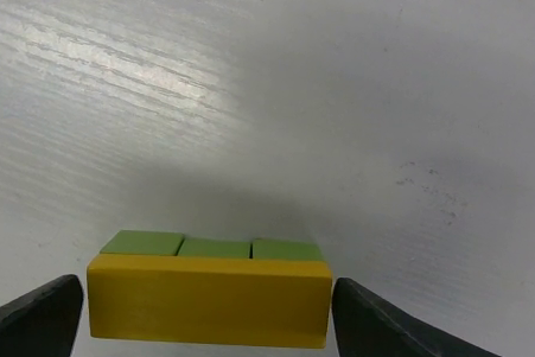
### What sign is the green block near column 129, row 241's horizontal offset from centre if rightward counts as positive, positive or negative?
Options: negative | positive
negative

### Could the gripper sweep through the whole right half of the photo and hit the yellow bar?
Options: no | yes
no

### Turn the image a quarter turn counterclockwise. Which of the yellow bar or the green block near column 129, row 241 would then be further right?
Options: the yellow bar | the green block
the yellow bar

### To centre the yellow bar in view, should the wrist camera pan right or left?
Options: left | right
left

